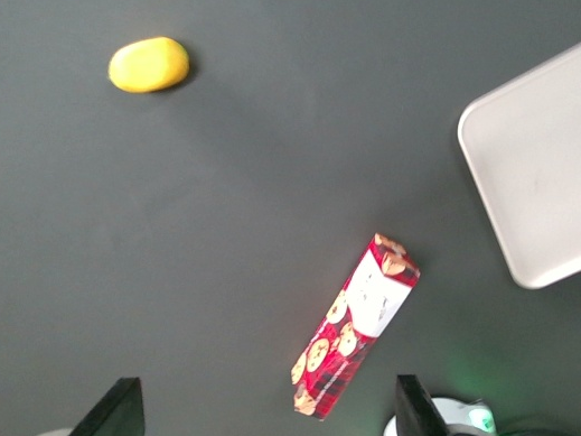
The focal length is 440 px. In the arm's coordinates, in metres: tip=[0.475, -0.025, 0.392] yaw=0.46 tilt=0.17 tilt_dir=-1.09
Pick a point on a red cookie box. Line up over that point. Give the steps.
Red cookie box: at (377, 287)
Where the gripper would land: (284, 175)
Gap right in the picture ≈ 0.105 m
Gap up in the picture ≈ -0.115 m
Picture right, in the arm's axes = (cos(yaw), sin(yaw)) = (cos(0.46), sin(0.46)) = (0.896, 0.444)
Picture up, in the arm's axes = (-sin(yaw), cos(yaw)) = (-0.444, 0.896)
Move = gap right · picture right + gap up · picture up = 0.105 · (0.896, 0.444) + (-0.115) · (-0.444, 0.896) = (0.145, -0.056) m
Target = tip + move = (0.475, -0.025) + (0.145, -0.056) = (0.620, -0.081) m
Distance to move = √(0.145² + (-0.056)²) = 0.155 m
Lined up before moving (within 0.02 m)? 0.155 ≥ 0.02, so no
